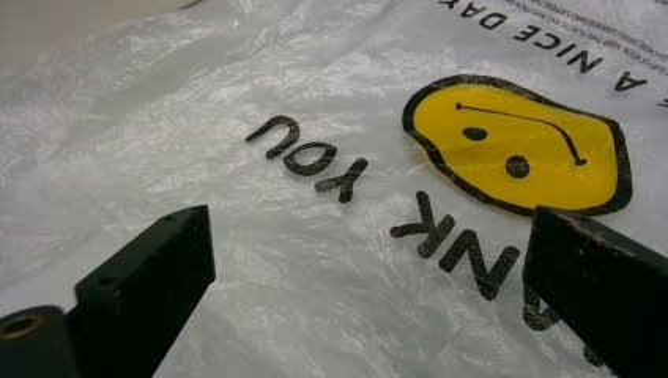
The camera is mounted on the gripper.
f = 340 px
Which is at a greater distance from the camera, the printed smiley at pixel <511, 142> or the point at <484, 49>?
A) the point at <484, 49> B) the printed smiley at pixel <511, 142>

A

Compute the depth of the point at <145, 276> in camera coordinates.
A) 6.4 cm B) 10.9 cm

A

Can you tell if the point at <550, 98> is closer to the camera than the point at <276, 186>?
A) Yes B) No

B

Which is more close to camera, the point at <509, 65> or the point at <601, 344>?
A) the point at <509, 65> B) the point at <601, 344>

B

What distance is there between the point at <550, 98> and the printed smiley at pixel <511, 142>?
A) 5.0 cm B) 2.6 cm C) 1.3 cm

A

Compute the depth of the point at <257, 148> in camera coordinates.
A) 18.5 cm B) 39.8 cm C) 27.1 cm

A

